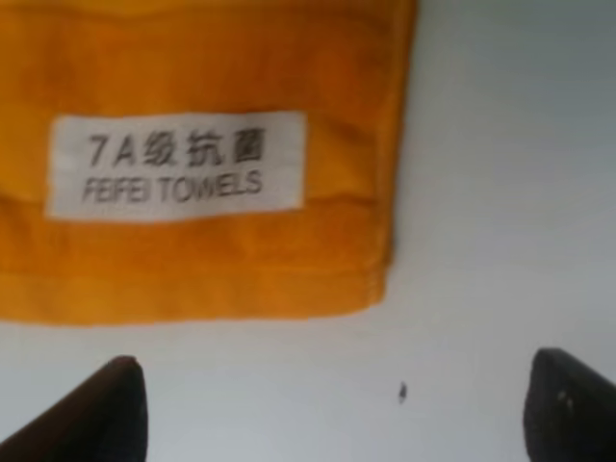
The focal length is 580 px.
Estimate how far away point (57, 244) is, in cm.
19.1
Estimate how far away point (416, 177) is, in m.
0.195
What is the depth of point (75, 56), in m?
0.190
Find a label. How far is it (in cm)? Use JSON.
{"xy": [178, 166], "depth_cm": 18.6}
